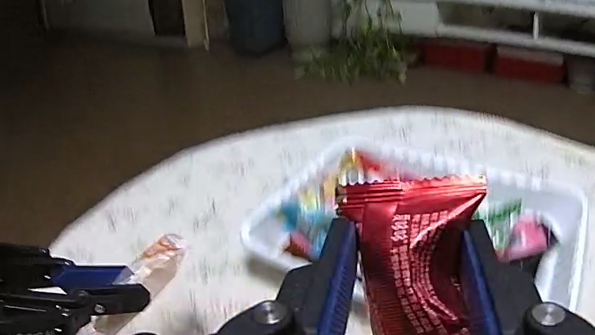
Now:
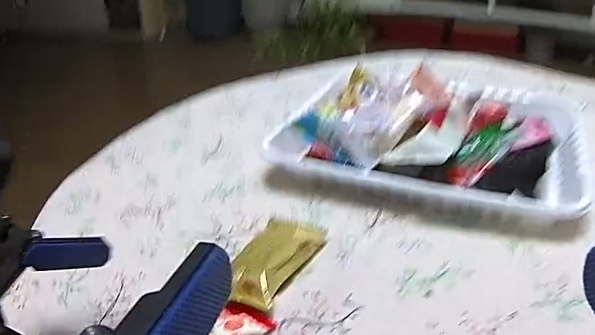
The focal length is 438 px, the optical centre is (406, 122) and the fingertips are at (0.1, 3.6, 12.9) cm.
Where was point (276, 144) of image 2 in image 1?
[256, 233]
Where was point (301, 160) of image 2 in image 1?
[278, 254]
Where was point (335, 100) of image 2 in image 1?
[316, 190]
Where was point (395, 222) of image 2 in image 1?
[364, 331]
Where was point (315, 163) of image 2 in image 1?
[291, 259]
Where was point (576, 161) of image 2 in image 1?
[570, 273]
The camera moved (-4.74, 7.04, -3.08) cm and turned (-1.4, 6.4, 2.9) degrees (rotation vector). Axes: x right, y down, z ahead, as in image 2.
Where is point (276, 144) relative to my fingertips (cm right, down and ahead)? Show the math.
In image 1: (256, 233)
Lens distortion: noticeable, but triangulation still works here
Without the rotation = (256, 233) rotated by (1.4, -6.4, -2.9) degrees = (206, 235)
Parallax in y = 235 - 144 = 91 px
Pixels from centre = 235 - 122 = 113 px
Depth = (focal length * move down - pixels from centre * move ahead) / parallax = (438 * 7.04 - 113 * (-3.08)) / 91 = (3083.52 - (-348.04)) / 91 = 3431.56 / 91 = 37.7 cm
Right of the camera ≈ -11.5 cm
Down from the camera ≈ 2.0 cm
Offset = (right, down, depth) - fingertips = (-11.5, 2.0, 37.7) - (0.1, 3.6, 12.9) = (-11.6, -1.6, 24.8) cm
Is that point where the fingertips would close? no
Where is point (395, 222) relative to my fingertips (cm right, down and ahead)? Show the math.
In image 1: (364, 331)
Lens distortion: too large to triangulate
Estimated depth ≈ 31.9 cm
Right of the camera ≈ -0.8 cm
Down from the camera ≈ 7.5 cm
Offset = (right, down, depth) - fingertips = (-0.8, 7.5, 31.9) - (0.1, 3.6, 12.9) = (-0.9, 3.9, 19.0) cm
Is that point where the fingertips would close? no
